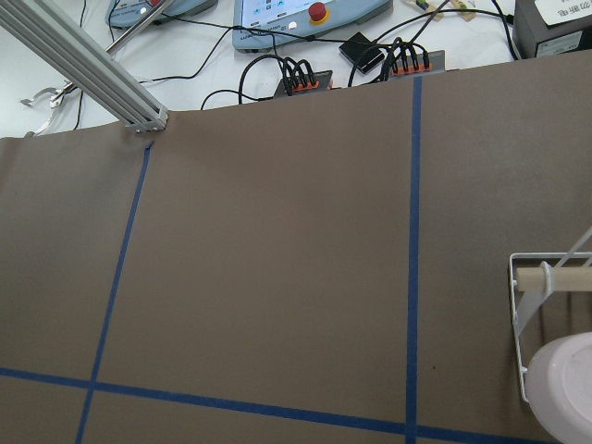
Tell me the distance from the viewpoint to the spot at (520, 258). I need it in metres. It's 0.411 m away.
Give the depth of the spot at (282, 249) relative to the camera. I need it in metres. Estimated at 0.511 m.
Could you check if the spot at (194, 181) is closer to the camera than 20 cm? Nope.
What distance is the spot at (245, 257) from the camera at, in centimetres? It's 52.6 cm away.
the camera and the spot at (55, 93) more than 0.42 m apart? Yep.
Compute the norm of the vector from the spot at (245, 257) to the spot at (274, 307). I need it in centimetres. Around 7.6 cm.
